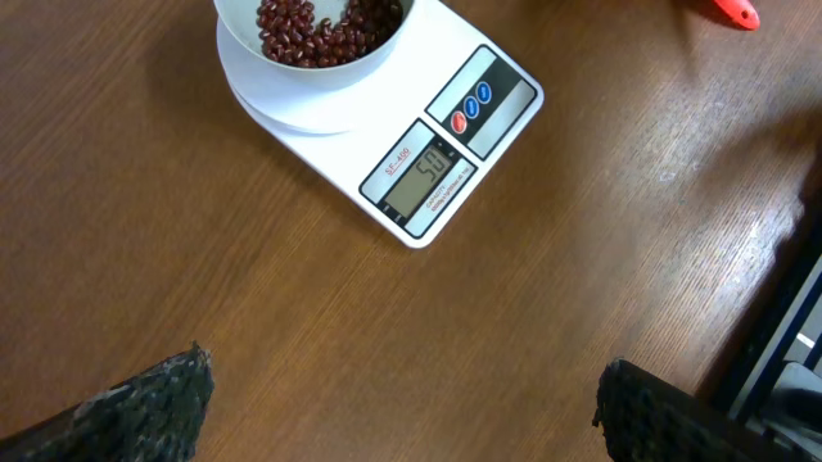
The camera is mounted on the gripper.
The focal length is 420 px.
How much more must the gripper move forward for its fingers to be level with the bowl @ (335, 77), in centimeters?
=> around 19.0 cm
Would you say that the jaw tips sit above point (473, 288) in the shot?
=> nope
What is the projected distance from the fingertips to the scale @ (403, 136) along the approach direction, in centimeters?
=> around 22.1 cm
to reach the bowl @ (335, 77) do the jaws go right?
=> nope
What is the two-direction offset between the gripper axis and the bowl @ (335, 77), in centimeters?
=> left by 4.4 cm; up by 4.6 cm
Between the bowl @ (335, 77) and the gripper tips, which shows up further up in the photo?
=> the bowl @ (335, 77)
